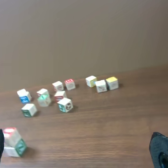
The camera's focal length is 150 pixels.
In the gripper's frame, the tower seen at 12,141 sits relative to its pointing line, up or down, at 17.8cm down.
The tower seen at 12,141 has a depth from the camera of 32.6cm.
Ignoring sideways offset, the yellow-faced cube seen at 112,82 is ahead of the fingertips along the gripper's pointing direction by 37.7cm.
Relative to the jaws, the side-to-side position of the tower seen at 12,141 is 14.1cm to the left.
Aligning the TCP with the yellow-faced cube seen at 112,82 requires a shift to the right.
